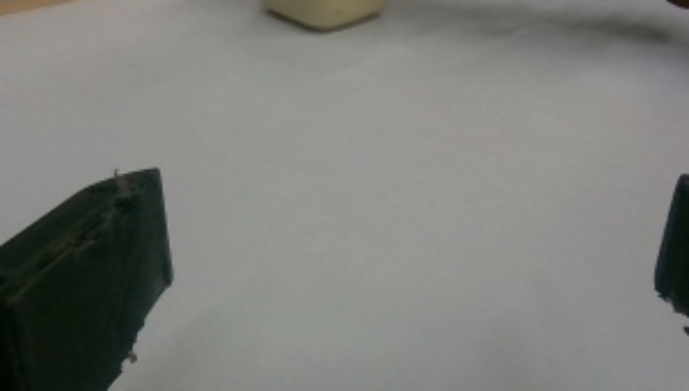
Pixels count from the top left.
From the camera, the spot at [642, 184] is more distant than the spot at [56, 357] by 17.5 centimetres.
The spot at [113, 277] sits 7.5 centimetres from the camera.
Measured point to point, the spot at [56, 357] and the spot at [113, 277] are 1.4 centimetres apart.
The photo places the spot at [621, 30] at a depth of 40.3 centimetres.
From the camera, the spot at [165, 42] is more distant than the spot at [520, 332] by 16.9 centimetres.
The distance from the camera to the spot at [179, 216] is 20.8 centimetres.
